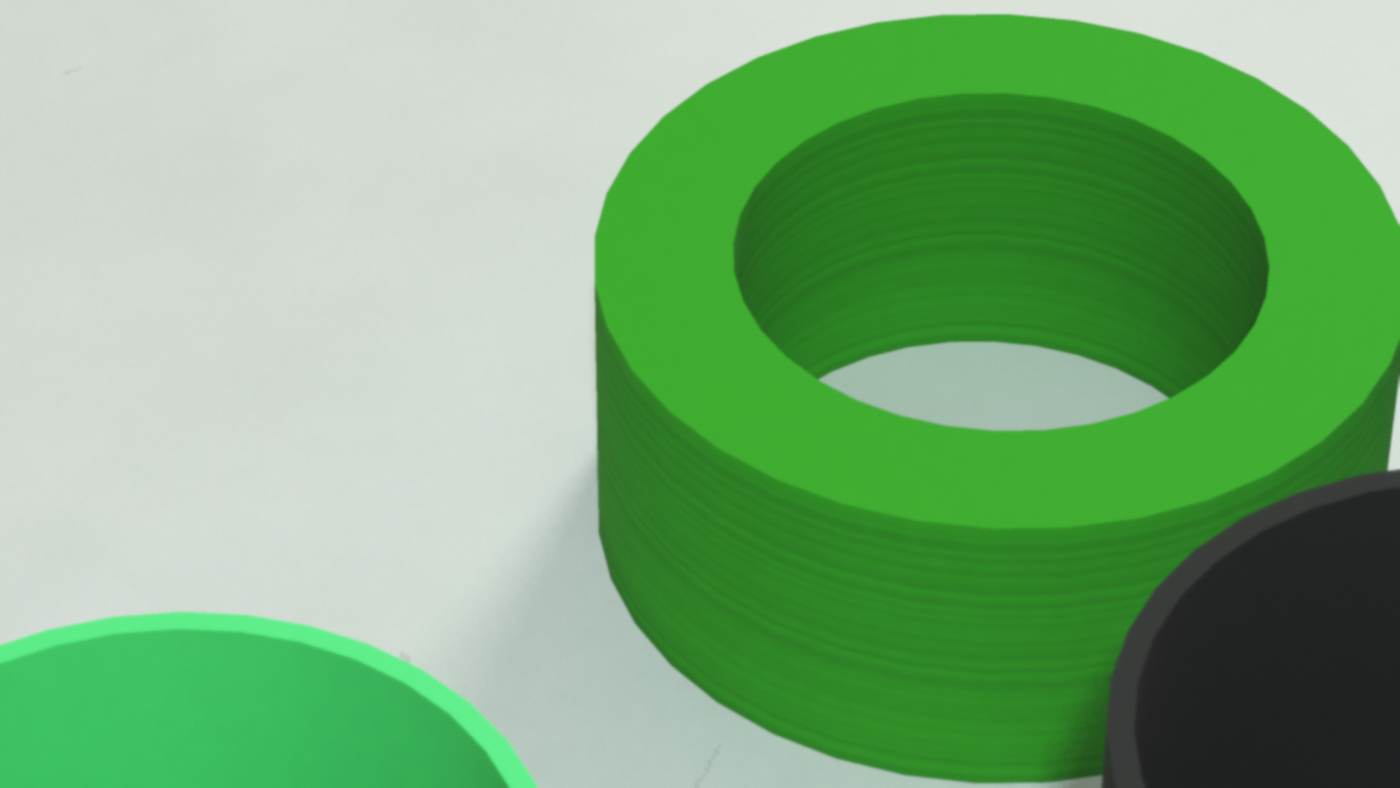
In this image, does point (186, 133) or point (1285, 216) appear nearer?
point (1285, 216)

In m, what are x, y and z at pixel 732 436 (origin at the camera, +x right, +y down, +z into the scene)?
(0.004, 0.006, 0.656)

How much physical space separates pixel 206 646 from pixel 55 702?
0.020m

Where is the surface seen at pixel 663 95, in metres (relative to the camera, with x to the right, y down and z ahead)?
(-0.006, -0.049, 0.794)

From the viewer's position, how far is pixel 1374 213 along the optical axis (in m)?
0.693

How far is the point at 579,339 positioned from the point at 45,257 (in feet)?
0.285

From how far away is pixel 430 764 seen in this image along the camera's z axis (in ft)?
1.893

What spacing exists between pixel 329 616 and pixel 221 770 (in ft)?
0.349

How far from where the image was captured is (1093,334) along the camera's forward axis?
74.0 centimetres

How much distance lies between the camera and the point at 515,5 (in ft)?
2.666

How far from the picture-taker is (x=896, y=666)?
66.2 centimetres

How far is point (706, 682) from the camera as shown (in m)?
0.686

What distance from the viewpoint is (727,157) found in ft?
2.307

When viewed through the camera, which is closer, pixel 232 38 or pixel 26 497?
pixel 26 497

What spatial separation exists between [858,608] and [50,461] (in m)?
0.138

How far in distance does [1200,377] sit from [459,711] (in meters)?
0.193

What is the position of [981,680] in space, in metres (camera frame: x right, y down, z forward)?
(0.038, 0.039, 0.661)

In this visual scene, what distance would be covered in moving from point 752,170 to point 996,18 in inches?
2.07

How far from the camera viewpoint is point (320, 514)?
0.716 meters

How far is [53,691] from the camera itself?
581 millimetres
